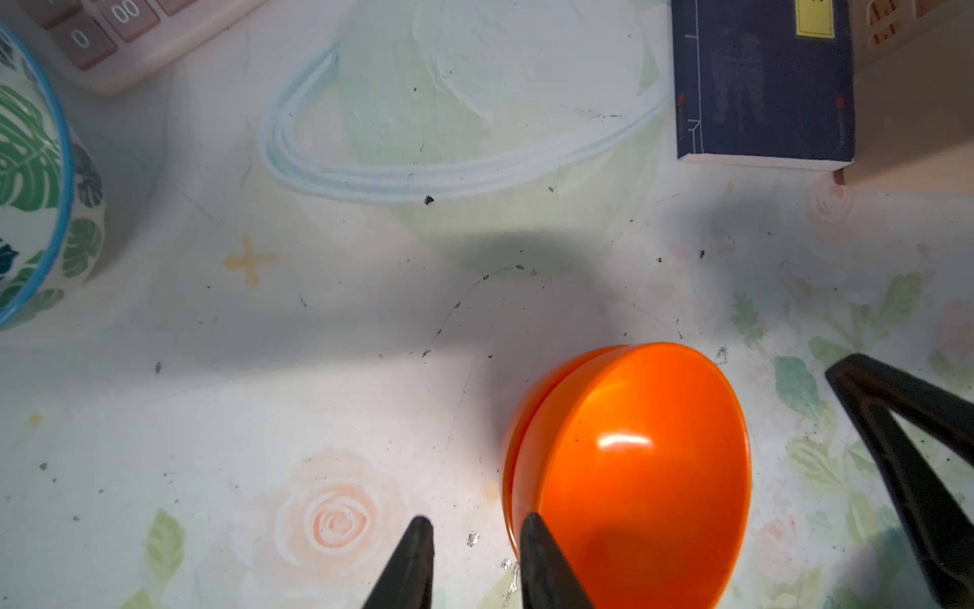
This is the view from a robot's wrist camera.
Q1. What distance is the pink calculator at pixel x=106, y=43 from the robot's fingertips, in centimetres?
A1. 22.7 centimetres

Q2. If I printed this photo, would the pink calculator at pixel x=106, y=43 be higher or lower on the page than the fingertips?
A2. higher

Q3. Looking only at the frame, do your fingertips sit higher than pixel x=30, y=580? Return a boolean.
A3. true

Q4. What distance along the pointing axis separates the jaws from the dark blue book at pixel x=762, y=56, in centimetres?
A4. 21.0 centimetres

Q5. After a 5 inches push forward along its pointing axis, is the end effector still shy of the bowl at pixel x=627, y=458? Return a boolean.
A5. false

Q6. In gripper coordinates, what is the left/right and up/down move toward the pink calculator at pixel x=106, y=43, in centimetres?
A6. 15.3 centimetres left, 12.2 centimetres up

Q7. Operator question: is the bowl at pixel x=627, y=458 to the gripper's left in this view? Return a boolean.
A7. false

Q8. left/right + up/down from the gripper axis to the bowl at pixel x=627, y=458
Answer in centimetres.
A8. 7.6 centimetres right, 4.5 centimetres down

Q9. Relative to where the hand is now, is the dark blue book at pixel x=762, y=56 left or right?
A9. right

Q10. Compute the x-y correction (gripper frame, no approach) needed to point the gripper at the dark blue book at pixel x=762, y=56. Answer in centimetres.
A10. 18.6 centimetres right, 13.4 centimetres up

